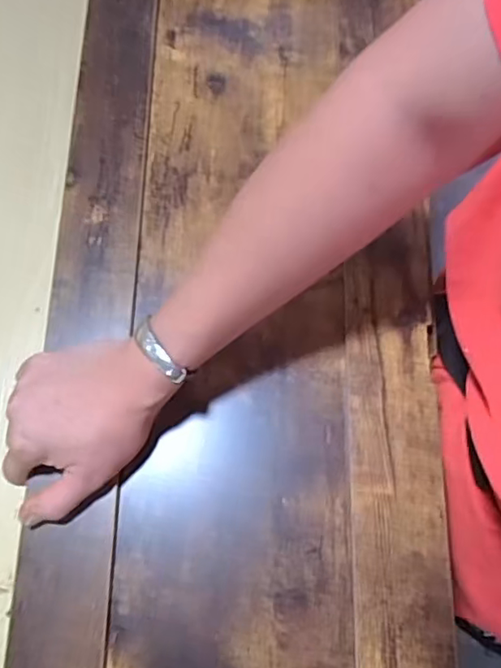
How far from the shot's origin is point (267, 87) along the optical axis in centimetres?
49.8

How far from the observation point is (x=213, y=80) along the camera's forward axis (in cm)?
49.8

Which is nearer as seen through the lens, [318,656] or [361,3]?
[318,656]

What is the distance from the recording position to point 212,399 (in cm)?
40.5

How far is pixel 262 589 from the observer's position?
1.187 feet

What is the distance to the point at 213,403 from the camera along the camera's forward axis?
40.4cm

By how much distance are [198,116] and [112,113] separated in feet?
0.230

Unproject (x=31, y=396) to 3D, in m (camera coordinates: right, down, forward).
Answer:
(-0.140, 0.041, 0.360)

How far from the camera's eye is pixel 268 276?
319mm

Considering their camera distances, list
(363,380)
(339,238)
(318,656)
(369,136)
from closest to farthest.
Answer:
(369,136) → (339,238) → (318,656) → (363,380)

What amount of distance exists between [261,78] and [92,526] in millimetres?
384

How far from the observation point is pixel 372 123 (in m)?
0.274

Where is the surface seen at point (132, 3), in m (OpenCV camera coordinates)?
(-0.104, -0.285, 0.516)

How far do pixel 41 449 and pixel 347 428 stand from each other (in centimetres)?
20.0

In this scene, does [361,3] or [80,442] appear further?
[361,3]

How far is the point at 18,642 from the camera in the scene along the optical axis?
0.337 metres

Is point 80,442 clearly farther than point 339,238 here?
Yes

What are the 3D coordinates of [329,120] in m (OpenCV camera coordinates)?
(0.037, -0.099, 0.279)

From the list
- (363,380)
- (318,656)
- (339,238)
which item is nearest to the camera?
(339,238)

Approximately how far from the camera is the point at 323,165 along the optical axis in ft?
0.929

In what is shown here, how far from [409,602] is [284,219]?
0.246 meters

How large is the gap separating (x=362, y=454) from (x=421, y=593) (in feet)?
0.303

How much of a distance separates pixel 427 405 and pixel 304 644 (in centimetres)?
17.5
